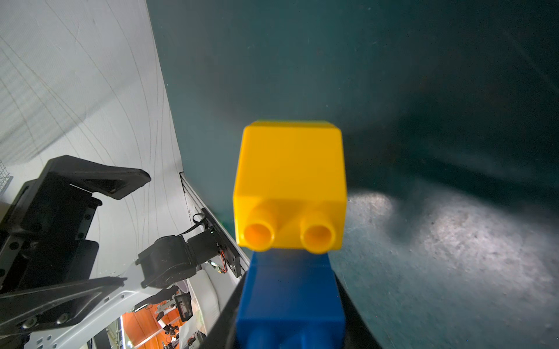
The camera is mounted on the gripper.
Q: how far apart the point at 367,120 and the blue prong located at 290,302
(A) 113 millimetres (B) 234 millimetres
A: (A) 113 millimetres
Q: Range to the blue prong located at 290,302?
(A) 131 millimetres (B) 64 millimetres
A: (B) 64 millimetres
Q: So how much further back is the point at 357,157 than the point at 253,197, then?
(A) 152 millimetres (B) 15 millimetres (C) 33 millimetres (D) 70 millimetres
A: (D) 70 millimetres
